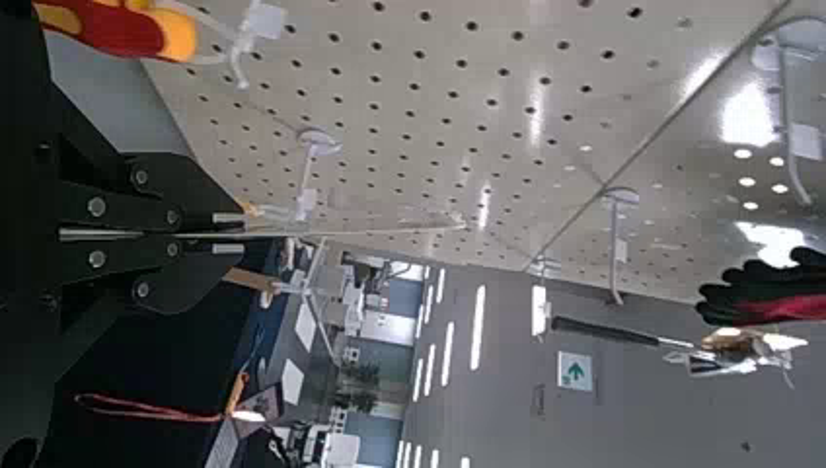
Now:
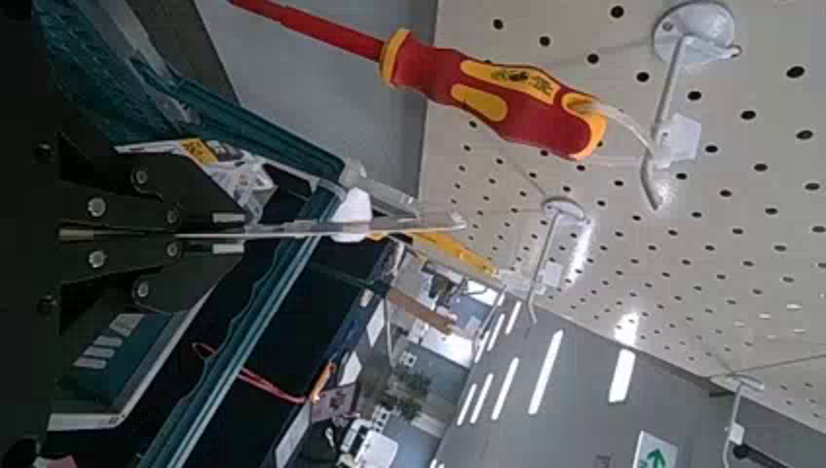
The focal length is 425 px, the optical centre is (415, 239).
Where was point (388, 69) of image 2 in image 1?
out of view
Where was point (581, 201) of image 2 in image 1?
[324, 127]
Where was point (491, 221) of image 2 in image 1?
[275, 171]
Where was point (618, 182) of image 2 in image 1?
[337, 98]
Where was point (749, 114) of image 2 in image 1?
[377, 4]
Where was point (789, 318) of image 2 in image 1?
[532, 192]
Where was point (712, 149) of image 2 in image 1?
[375, 45]
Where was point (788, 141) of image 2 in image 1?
[417, 23]
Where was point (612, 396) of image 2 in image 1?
[534, 331]
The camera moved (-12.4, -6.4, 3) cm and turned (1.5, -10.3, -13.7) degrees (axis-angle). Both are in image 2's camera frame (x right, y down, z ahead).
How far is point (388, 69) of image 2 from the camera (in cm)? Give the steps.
Match in image 1: out of view, so can't triangulate
Estimated depth: about 18.7 cm
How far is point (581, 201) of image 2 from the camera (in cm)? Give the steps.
Match in image 1: (324, 127)
Lens distortion: small
Without the rotation = (324, 127) rotated by (-1.5, 10.3, 13.7) degrees = (428, 132)
Disparity in x = 428 - 581 = -153 px
Pixels from centre = 428 - 415 = 13 px
Depth = (focal length * move right - pixels from centre * move ahead) / disparity = (425 * (-12.4) - 13 * 3) / (-153) = (-5270 - 39) / (-153) = -5309 / (-153) = 34.7 cm
